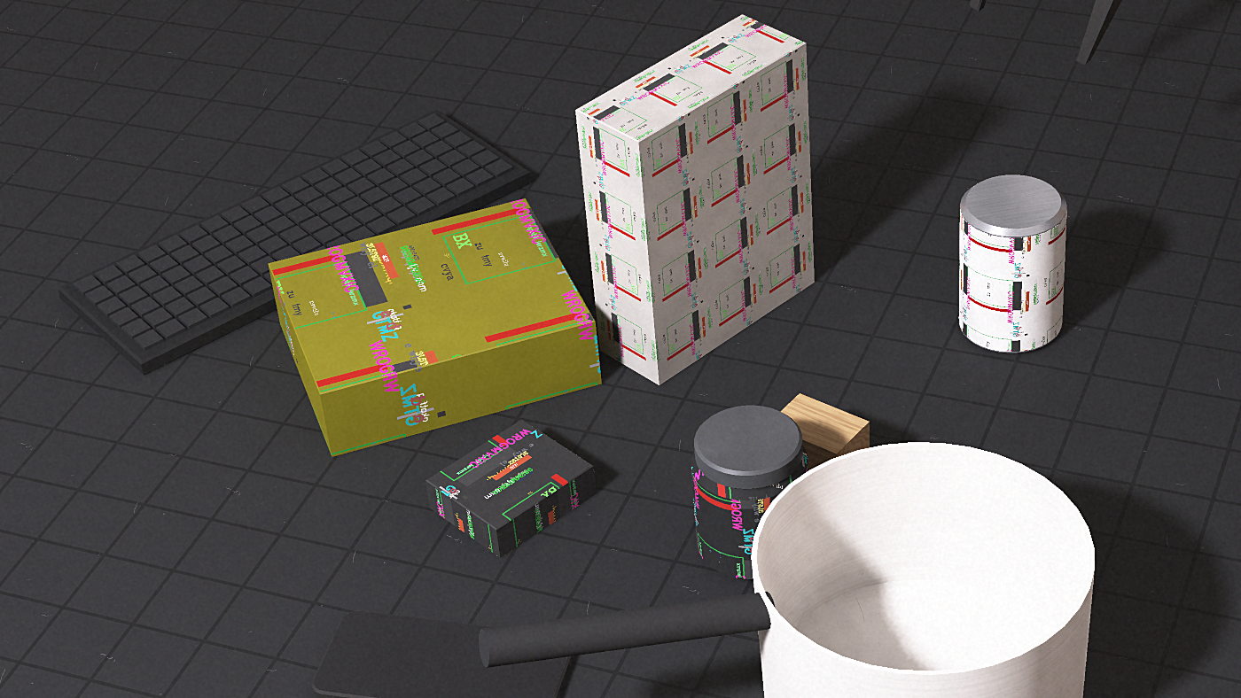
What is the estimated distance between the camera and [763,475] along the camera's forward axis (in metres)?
1.568

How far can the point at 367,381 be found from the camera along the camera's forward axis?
5.668 feet

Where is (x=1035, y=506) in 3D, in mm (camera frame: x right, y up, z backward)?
(253, -96, -1525)

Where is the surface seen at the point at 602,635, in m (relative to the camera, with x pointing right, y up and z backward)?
(-0.010, -0.162, -1.413)

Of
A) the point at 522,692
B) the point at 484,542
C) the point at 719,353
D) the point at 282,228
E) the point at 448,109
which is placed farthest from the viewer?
the point at 448,109

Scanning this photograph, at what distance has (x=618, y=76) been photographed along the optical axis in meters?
2.126

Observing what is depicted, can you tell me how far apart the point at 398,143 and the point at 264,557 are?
47.8 cm

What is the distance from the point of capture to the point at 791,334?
71.94 inches

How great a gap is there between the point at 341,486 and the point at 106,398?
0.709 ft

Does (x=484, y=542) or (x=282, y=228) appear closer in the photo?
(x=484, y=542)

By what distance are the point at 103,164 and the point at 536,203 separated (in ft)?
1.238

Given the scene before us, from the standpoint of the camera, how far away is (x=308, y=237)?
6.371 ft

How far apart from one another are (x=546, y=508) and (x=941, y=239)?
16.60 inches

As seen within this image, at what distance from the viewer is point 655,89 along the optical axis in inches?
67.38

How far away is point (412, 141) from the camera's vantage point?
2.044m

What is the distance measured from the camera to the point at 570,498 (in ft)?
5.528

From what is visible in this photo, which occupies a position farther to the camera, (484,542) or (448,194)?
(448,194)

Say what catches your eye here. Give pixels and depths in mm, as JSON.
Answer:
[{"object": "pot", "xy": [885, 585], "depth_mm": 1606}]
